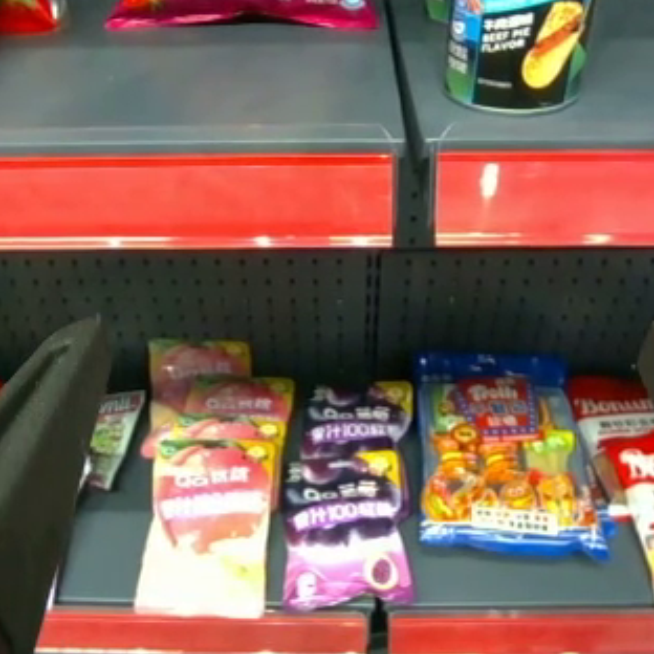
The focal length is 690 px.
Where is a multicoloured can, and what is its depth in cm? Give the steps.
Pixel: (518, 40)
Opposite edges: (447, 49), (585, 49)
Apparent span = 585 - 447 = 138 px
Physical span ≈ 6.3 cm
Depth = focal length · physical span / apparent span = 690 · 6.3 / 138 = 31.5 cm
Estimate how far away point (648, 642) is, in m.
0.592
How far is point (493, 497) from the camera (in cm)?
62.0
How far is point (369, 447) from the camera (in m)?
0.686
